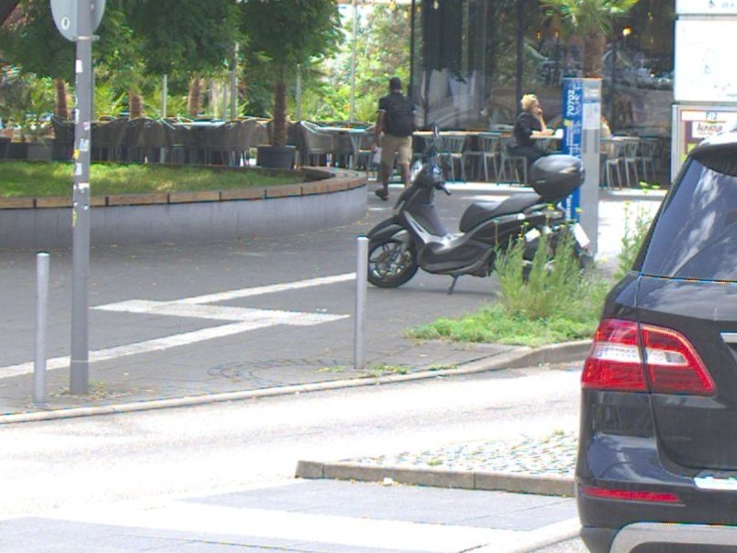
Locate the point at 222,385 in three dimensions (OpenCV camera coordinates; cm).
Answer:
(-98, 73, 2132)

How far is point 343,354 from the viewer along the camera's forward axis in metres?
23.3

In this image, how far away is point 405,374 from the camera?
2231 cm

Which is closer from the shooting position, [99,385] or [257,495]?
[257,495]

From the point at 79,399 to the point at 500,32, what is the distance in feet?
117

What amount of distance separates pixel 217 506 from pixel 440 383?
7.72 m

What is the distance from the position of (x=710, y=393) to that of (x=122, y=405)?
11192 mm

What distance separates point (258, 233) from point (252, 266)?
3735 millimetres

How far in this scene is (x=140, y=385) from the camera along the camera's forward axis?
69.2 ft

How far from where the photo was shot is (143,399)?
20.3 metres

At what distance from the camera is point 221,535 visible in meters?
13.3

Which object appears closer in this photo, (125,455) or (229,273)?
(125,455)

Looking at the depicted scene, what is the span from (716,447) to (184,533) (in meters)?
4.94

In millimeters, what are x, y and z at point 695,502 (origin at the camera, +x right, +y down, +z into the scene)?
(919, 634, 8971)

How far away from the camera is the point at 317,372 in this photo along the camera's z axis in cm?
2253

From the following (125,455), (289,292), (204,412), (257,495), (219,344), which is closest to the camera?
(257,495)

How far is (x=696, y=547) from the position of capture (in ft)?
29.1

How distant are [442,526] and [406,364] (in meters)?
9.07

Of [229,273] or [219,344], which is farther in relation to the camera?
[229,273]

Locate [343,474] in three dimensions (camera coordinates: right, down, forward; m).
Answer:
(-0.13, 0.95, 15.35)

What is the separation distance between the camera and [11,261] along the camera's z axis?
30.0 meters

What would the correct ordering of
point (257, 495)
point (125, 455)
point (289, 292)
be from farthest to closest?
point (289, 292), point (125, 455), point (257, 495)

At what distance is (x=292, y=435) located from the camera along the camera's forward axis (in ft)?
61.0
